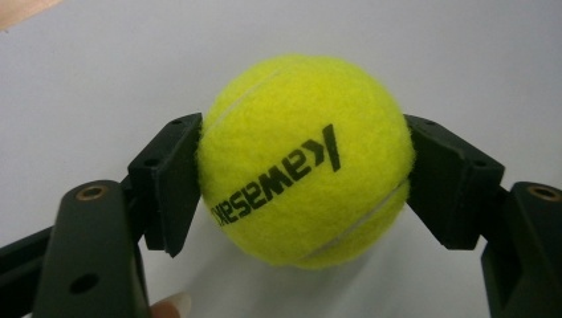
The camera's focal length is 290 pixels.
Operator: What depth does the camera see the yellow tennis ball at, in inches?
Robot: 3.0 inches
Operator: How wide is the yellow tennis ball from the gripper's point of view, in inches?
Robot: 2.6 inches
